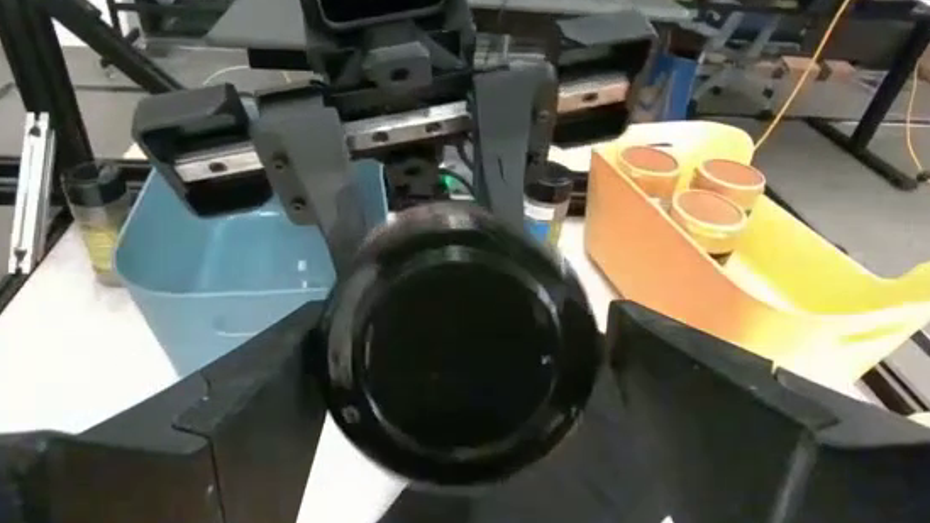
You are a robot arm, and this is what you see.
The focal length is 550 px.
Relative to the blue bin at (221, 275), the yellow bin at (805, 325) in camera depth is closer.
The correct sideways move for the gripper to avoid the black cap at (94, 183) is to the right.
For horizontal centring in the image, the yellow bin at (805, 325) has to move to the left.
The blue bin at (221, 275) is placed, relative to the yellow bin at (805, 325), to the left in this shot.
The answer for where the black cap at (94, 183) is vertically in the image relative to the yellow bin at (805, 325) is up.
